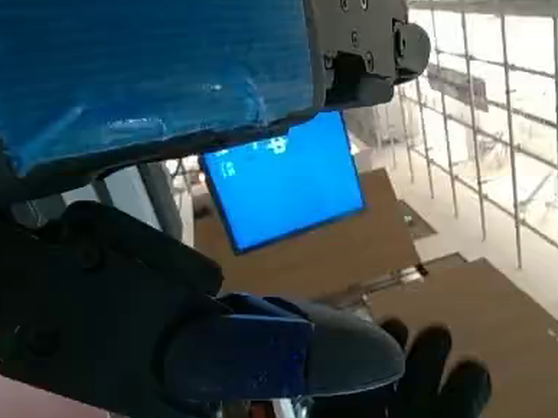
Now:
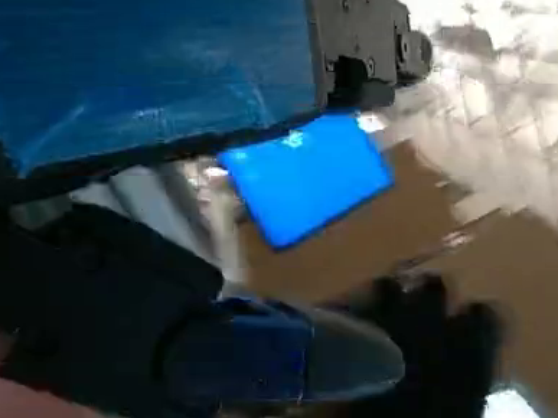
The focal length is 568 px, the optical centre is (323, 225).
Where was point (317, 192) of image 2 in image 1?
[293, 203]
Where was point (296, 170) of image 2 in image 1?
[274, 179]
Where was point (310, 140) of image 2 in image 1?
[294, 148]
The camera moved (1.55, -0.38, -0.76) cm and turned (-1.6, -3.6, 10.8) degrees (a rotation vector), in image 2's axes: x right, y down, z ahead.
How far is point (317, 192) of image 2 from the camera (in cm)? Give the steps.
Match in image 1: (293, 203)
Lens distortion: small
With the camera's turn undone = (293, 203) rotated by (1.6, 3.6, -10.8) degrees = (323, 190)
Disparity in x = 323 - 317 = 6 px, too small to triangulate
Estimated depth ≈ 145.3 cm
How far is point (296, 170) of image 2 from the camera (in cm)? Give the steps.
Match in image 1: (274, 179)
Lens distortion: small
With the camera's turn undone = (274, 179) rotated by (1.6, 3.6, -10.8) degrees = (300, 170)
Disparity in x = 300 - 296 = 4 px, too small to triangulate
Estimated depth ≈ 142.6 cm
